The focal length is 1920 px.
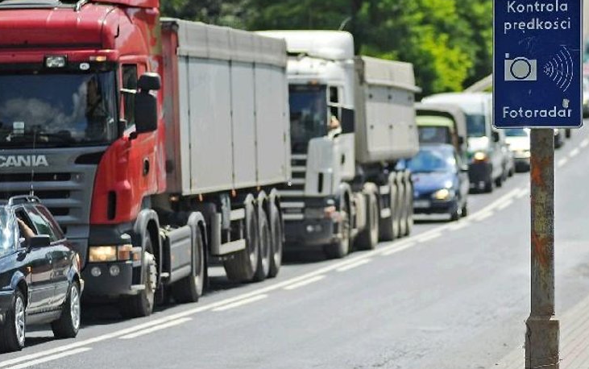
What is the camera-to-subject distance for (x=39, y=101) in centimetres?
2112

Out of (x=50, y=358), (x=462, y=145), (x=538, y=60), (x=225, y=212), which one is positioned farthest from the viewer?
(x=462, y=145)

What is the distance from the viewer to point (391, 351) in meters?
18.4

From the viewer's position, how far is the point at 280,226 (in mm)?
29778

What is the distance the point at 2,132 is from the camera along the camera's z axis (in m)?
21.1

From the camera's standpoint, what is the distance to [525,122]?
12.2 meters

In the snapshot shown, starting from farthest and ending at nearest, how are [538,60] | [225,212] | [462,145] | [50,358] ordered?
[462,145], [225,212], [50,358], [538,60]

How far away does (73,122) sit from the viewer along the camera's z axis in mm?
21149

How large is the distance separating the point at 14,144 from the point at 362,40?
54.9m

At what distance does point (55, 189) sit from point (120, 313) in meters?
2.02

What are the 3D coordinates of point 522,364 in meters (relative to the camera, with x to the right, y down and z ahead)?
(1.93, 1.53, 16.28)

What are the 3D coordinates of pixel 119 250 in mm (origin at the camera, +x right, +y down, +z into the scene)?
(-1948, 741, 21379)

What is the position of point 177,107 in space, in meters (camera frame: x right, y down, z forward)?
(-1.45, -0.95, 23.75)

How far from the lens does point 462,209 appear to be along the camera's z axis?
44.7 meters

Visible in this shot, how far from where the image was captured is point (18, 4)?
21.7m

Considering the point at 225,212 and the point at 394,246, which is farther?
the point at 394,246

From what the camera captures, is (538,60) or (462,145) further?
(462,145)

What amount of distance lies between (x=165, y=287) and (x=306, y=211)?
7202mm

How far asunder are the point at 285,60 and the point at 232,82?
377 centimetres

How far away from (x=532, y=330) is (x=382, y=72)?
25630mm

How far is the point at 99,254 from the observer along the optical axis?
2138 centimetres

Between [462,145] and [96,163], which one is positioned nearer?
[96,163]

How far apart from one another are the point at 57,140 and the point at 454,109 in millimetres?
27081
